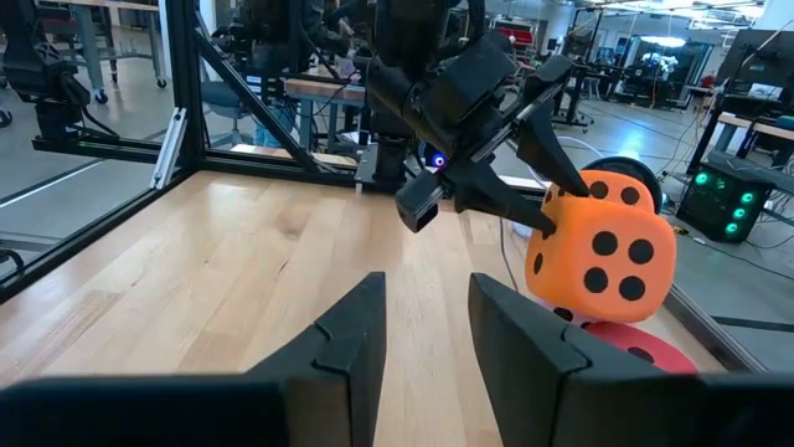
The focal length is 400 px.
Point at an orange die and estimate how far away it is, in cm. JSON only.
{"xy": [599, 265], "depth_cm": 30.4}
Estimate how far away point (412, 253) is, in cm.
54.6
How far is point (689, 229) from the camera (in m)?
2.978
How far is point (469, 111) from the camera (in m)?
0.304
